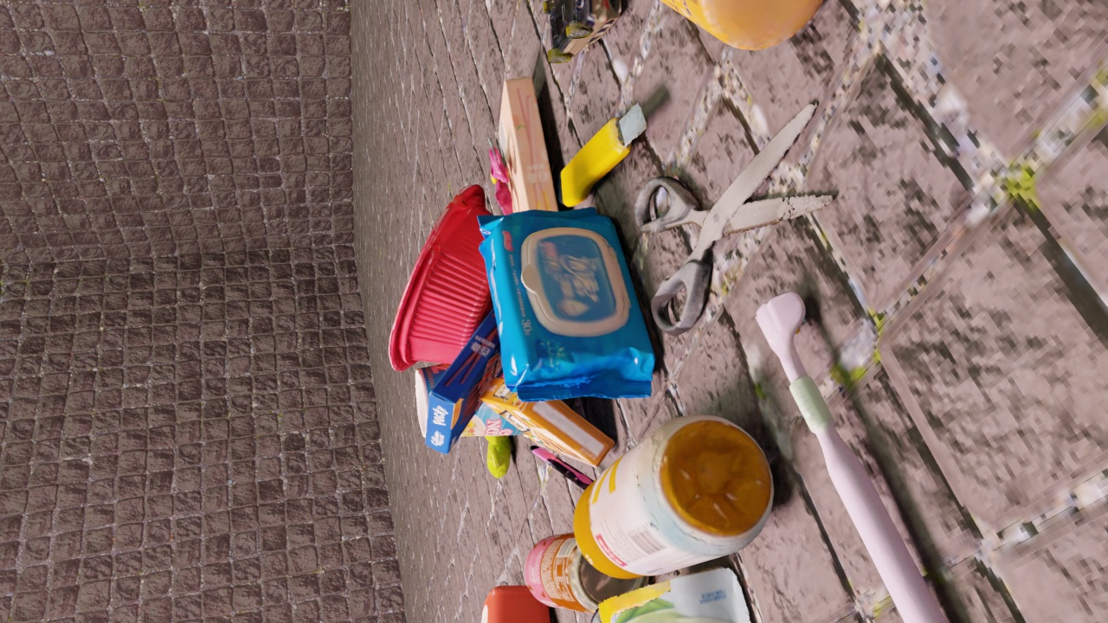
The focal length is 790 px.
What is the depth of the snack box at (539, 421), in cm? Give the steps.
Opposite edges: (490, 384), (603, 459)
Physical size: about 11.0 cm
Size in pixels = sqrt((603 - 490)^2 + (459 - 384)^2) = 136 px
Depth = focal length * physical size / size in pixels = 790 * 11.0 / 136 = 63.9 cm
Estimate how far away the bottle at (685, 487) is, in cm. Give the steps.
Opposite edges: (577, 501), (773, 501)
Physical size: about 11.0 cm
Size in pixels = 773 - 577 = 196 px
Depth = focal length * physical size / size in pixels = 790 * 11.0 / 196 = 44.3 cm
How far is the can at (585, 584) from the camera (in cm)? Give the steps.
Opposite edges: (540, 540), (626, 592)
Physical size: about 7.6 cm
Size in pixels = sqrt((626 - 540)^2 + (592 - 540)^2) = 100 px
Depth = focal length * physical size / size in pixels = 790 * 7.6 / 100 = 60.0 cm
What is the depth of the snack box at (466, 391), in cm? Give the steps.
Opposite edges: (498, 334), (425, 444)
Physical size: about 12.0 cm
Size in pixels = sqrt((498 - 425)^2 + (444 - 334)^2) = 132 px
Depth = focal length * physical size / size in pixels = 790 * 12.0 / 132 = 71.8 cm
